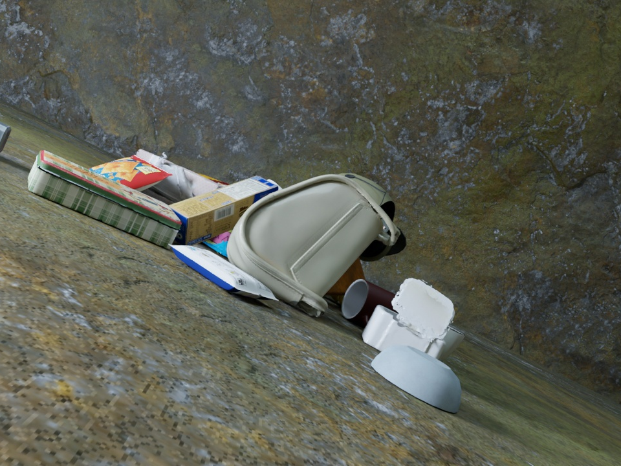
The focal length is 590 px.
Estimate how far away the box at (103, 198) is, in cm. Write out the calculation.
Edge pixels: (31, 168), (177, 232)
Real size ~ 21.9 cm
Apparent size = sqrt((177 - 31)**2 + (232 - 168)**2) = 159 px
Depth = focal length * real size / apparent size = 590 * 21.9 / 159 = 81.3 cm
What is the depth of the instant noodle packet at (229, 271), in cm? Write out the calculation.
Edge pixels: (177, 245), (264, 299)
Real size ~ 13.0 cm
Apparent size = sqrt((264 - 177)**2 + (299 - 245)**2) = 102 px
Depth = focal length * real size / apparent size = 590 * 13.0 / 102 = 75.2 cm
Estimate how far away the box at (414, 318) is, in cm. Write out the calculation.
Edge pixels: (417, 279), (382, 351)
Real size ~ 11.7 cm
Apparent size = sqrt((417 - 382)**2 + (351 - 279)**2) = 80 px
Depth = focal length * real size / apparent size = 590 * 11.7 / 80 = 86.3 cm
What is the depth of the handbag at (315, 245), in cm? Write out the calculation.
Edge pixels: (261, 282), (380, 186)
Real size ~ 23.2 cm
Apparent size = sqrt((380 - 261)**2 + (282 - 186)**2) = 153 px
Depth = focal length * real size / apparent size = 590 * 23.2 / 153 = 89.5 cm
